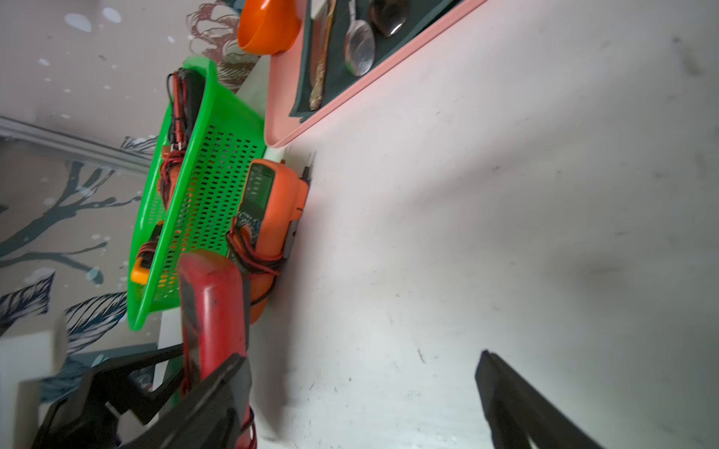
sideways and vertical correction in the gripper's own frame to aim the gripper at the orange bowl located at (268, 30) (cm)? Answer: Left 12.5cm and up 15.0cm.
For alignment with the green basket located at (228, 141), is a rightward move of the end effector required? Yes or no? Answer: No.
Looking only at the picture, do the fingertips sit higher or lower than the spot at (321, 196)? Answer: Lower.
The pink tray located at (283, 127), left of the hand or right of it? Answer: Left.
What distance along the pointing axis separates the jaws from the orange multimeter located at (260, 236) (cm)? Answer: Around 16.3cm.
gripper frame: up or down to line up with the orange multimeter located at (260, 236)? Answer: Down.
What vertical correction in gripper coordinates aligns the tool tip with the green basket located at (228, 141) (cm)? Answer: Up 2.7cm.
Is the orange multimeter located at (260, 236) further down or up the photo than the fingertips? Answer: Up.
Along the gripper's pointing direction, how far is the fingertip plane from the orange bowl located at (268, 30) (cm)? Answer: Around 33.5cm.
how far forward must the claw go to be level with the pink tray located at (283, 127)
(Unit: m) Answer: Around 0.307m.
